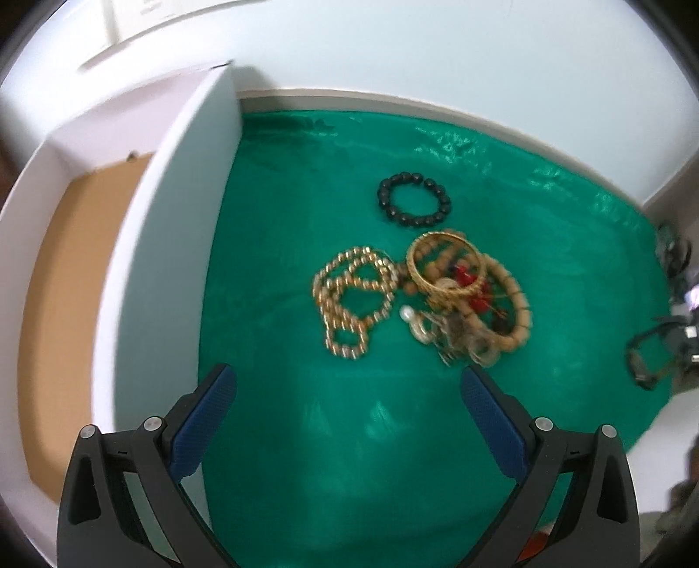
Need depth of pixel [567, 321] from the camera. Round it.
Answer:
around 22 cm
Need depth of pixel [322, 506] from the camera. Round it.
Answer:
around 14 cm
Need depth of pixel [417, 120] from the camera. Round it.
Answer:
around 25 cm
Need depth of pixel [474, 486] from the camera. Round it.
Answer:
around 16 cm
Need depth of pixel [330, 163] from the camera. Round it.
Answer:
around 25 cm
Need depth of pixel [234, 261] from the camera. Round it.
Answer:
around 20 cm
